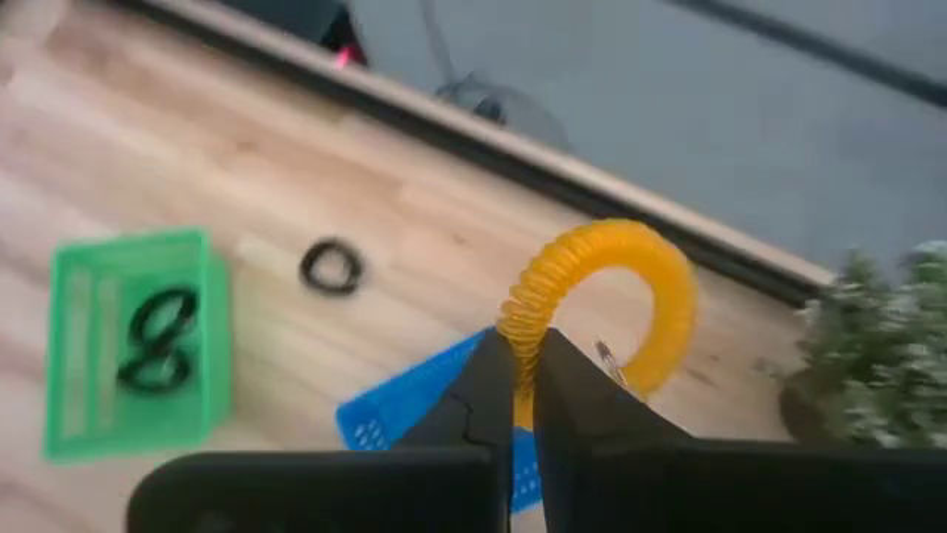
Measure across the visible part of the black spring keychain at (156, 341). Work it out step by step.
Physical size ~ 8.1 cm
Opposite edges: (151, 392), (162, 290)
Apparent size = sqrt((162 - 151)**2 + (392 - 290)**2) = 103 px
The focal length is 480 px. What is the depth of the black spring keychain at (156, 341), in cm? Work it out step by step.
Depth = focal length * physical size / apparent size = 480 * 8.1 / 103 = 37.7 cm
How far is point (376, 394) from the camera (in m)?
0.324
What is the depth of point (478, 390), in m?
0.074
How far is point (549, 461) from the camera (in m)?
0.075
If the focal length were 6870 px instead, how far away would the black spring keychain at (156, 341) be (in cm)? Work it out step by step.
Depth = focal length * physical size / apparent size = 6870 * 8.1 / 103 = 540.3 cm
